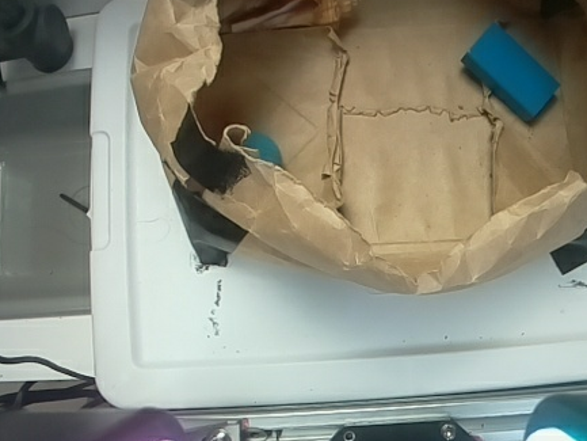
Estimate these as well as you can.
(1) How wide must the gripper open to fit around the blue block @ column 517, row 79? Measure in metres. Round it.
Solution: 0.03 metres
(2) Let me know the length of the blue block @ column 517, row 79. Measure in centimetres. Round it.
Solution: 6 centimetres
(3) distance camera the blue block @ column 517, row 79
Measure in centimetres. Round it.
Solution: 29 centimetres
